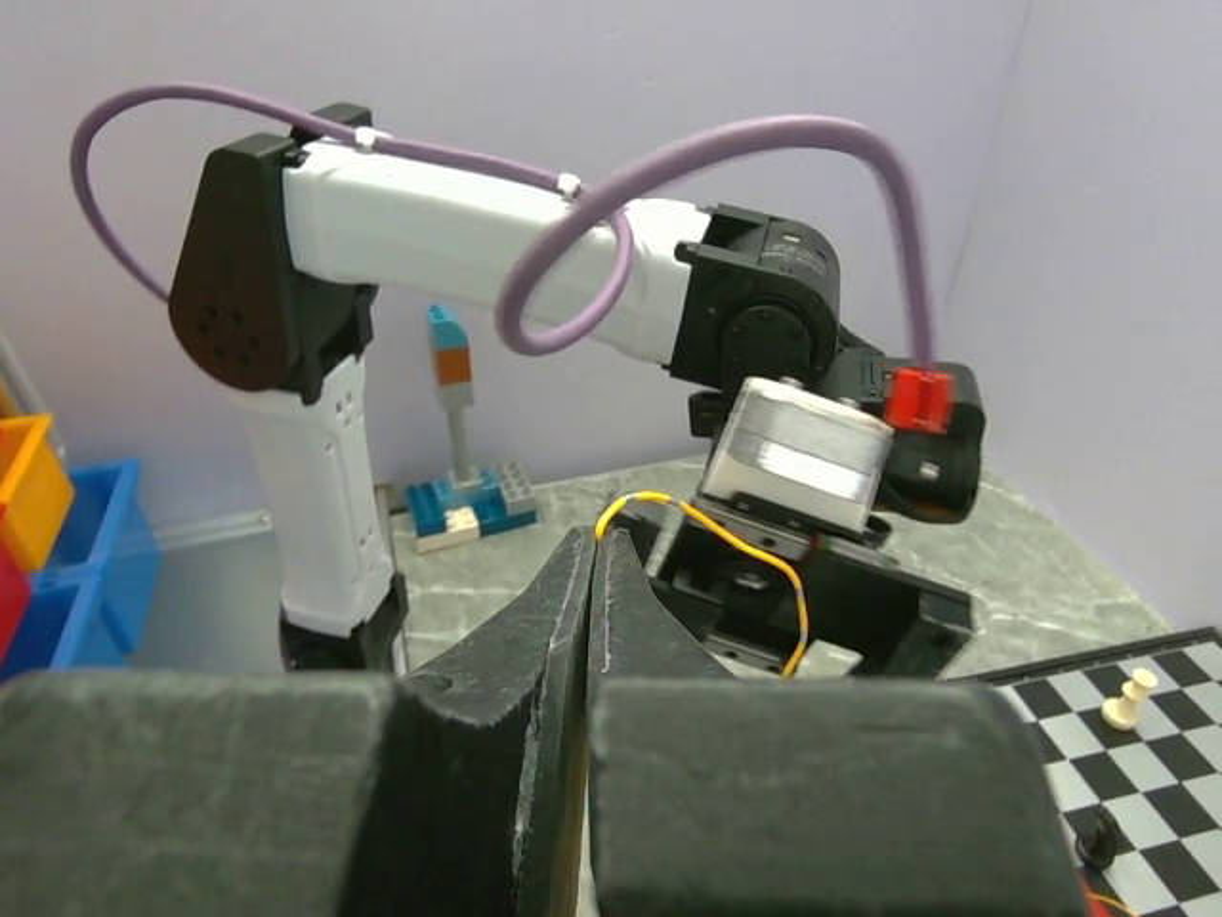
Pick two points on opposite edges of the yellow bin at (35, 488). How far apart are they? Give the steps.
Real size ≈ 12.8 cm
Edges: (36, 415), (36, 570)
Size in the image = 570 - 415 = 155 px
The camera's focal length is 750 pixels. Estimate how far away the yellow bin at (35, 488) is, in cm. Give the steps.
Distance = focal length · real size / size in the image = 750 · 12.8 / 155 = 61.9 cm
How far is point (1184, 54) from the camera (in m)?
0.64
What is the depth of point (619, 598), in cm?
10.5
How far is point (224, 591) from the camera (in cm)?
72.7
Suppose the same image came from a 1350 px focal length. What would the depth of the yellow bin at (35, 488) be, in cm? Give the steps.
Distance = focal length · real size / size in the image = 1350 · 12.8 / 155 = 111.5 cm
